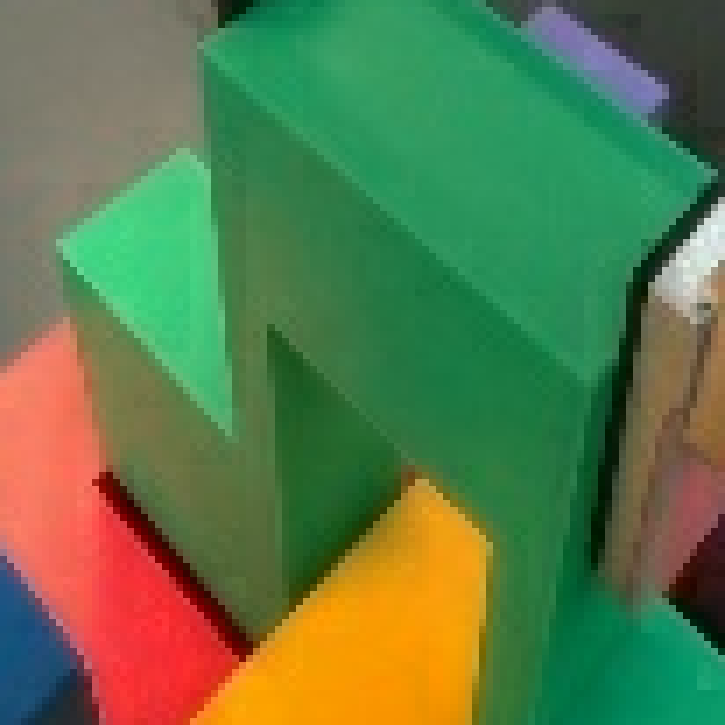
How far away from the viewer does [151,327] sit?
197mm

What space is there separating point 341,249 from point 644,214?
3.6 centimetres

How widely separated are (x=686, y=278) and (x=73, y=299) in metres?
0.136

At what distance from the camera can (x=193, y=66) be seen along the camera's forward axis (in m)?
0.392

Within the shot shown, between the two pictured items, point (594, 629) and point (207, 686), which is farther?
point (207, 686)

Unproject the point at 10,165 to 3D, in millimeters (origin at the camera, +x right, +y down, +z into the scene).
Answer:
(-112, -46, 364)

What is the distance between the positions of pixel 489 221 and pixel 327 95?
25 mm

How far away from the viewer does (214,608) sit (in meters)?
0.233

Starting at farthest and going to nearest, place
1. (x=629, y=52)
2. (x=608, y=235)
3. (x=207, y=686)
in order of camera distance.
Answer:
(x=629, y=52), (x=207, y=686), (x=608, y=235)

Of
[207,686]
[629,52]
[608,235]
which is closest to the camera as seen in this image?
[608,235]

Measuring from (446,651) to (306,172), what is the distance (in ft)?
0.230

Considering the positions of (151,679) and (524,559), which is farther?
(151,679)

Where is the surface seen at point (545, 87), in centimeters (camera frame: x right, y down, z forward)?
(2.2, -2.4, 13.7)

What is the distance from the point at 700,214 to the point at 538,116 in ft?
0.082

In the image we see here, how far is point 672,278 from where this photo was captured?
0.349 ft

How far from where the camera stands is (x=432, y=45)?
0.142m

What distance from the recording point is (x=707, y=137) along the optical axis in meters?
0.329

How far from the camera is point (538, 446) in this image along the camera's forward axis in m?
0.121

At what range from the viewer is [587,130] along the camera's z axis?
0.133 metres

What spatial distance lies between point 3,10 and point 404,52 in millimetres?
303

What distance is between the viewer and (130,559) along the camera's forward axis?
0.719ft

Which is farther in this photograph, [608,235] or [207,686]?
[207,686]

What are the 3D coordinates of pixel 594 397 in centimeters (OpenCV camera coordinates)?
(2.4, 0.3, 11.3)
